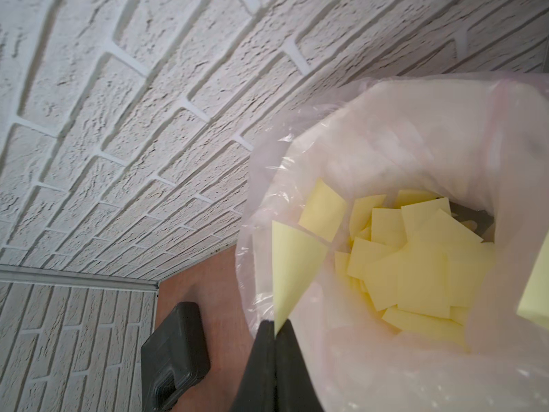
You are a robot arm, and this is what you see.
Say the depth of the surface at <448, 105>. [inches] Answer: 6.7in
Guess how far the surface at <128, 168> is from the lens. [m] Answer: 0.402m
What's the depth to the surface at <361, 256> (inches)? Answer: 12.2in
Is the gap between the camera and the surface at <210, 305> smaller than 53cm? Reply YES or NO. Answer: NO
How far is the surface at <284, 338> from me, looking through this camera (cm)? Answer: 8.3cm
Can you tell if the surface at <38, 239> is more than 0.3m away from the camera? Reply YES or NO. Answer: YES
